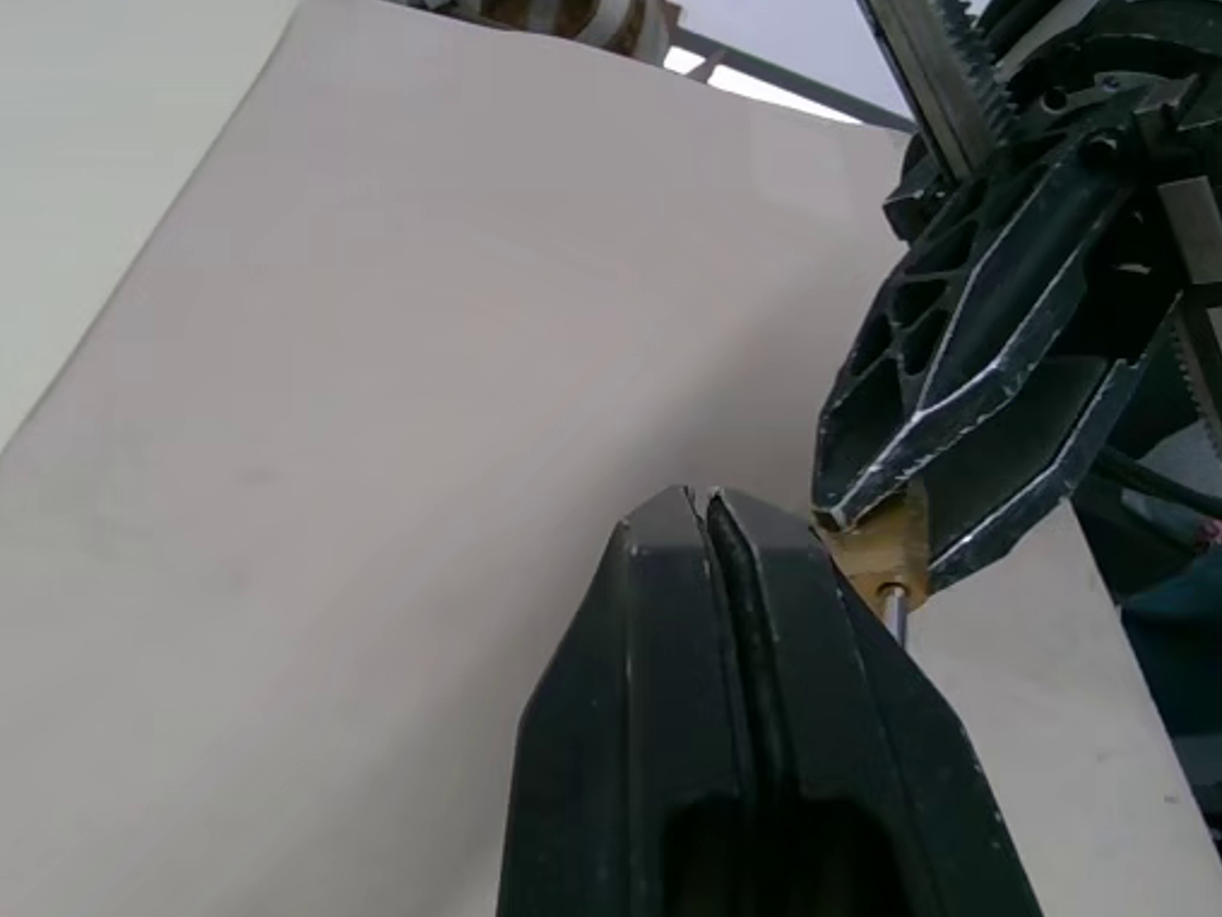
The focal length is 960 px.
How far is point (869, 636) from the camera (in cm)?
7.1
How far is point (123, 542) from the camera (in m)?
0.26
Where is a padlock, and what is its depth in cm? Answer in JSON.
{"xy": [886, 542], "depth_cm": 11.0}
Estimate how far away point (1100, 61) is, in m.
0.14
